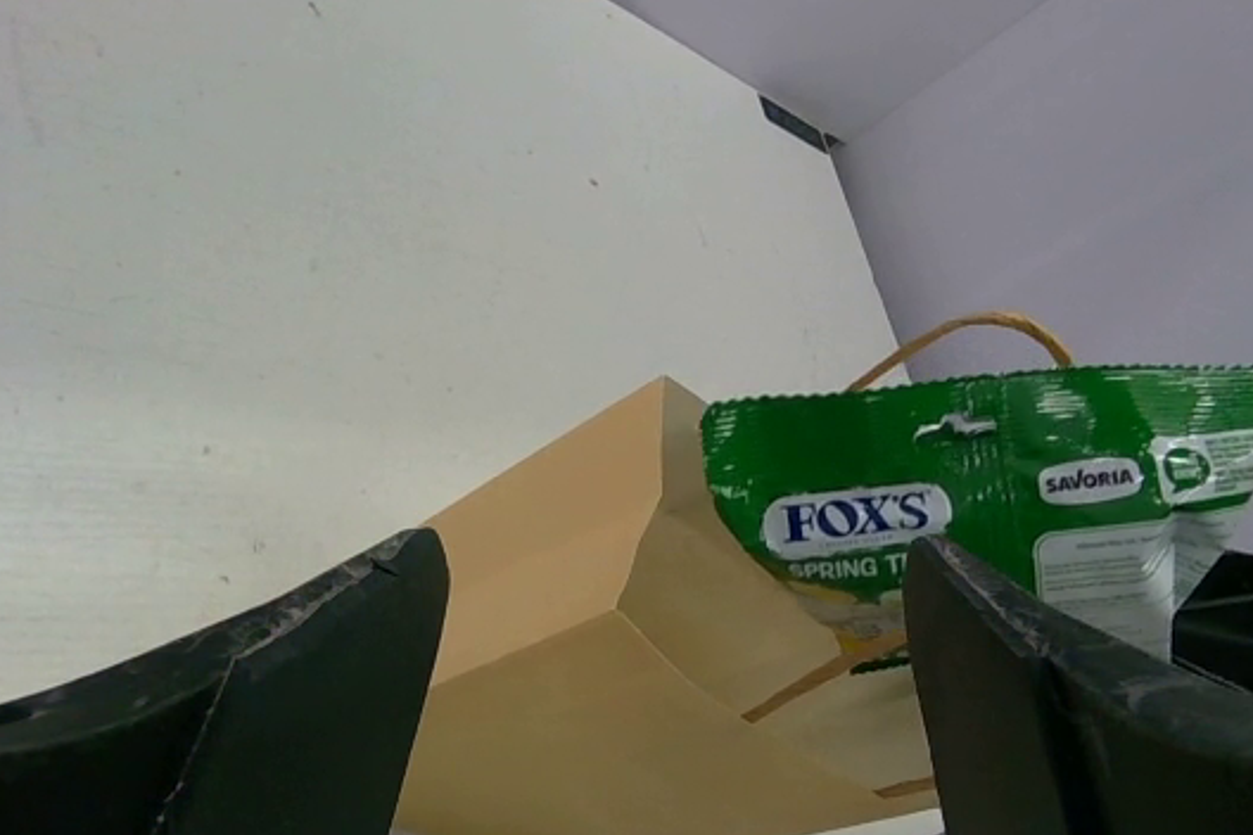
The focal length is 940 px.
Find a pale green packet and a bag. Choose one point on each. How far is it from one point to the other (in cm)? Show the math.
Pale green packet: at (1097, 485), depth ≈ 21.0 cm
Bag: at (639, 705), depth ≈ 25.1 cm
Difference across the image ≈ 12.3 cm
Depth difference = 25.1 − 21.0 = 4.1 cm
Distance = √(difference across the image² + depth difference²) = √(12.3² + 4.1²) = 13.0 cm
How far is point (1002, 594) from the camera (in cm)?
11.3
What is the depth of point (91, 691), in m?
0.084
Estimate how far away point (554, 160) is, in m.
0.635
